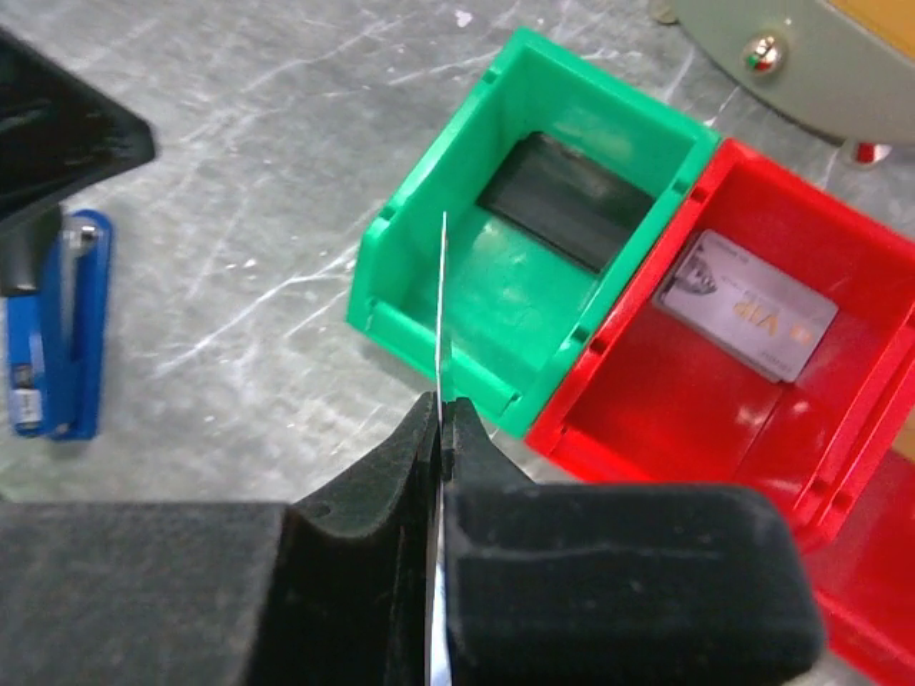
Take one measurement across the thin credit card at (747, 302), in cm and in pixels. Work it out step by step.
Real size ≈ 5.7 cm
Edges: (722, 346), (770, 265)
Apparent size = √((770 - 722)² + (346 - 265)²) = 94 px
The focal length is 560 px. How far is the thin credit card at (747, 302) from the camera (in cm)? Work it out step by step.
Depth = focal length × real size / apparent size = 560 × 5.7 / 94 = 34.0 cm
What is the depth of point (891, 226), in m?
0.338
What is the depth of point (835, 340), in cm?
31.3
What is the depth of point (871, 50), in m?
0.264
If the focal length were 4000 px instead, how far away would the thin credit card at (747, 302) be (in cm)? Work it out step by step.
Depth = focal length × real size / apparent size = 4000 × 5.7 / 94 = 242.6 cm
